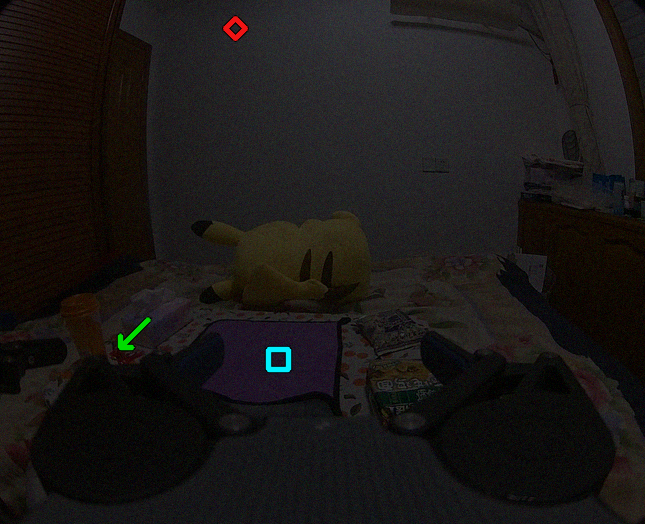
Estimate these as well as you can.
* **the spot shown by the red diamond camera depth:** 155.7 centimetres.
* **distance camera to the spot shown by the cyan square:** 49.9 centimetres.
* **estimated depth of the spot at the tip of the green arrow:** 48.5 centimetres.
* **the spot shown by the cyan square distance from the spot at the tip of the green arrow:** 33.4 centimetres.
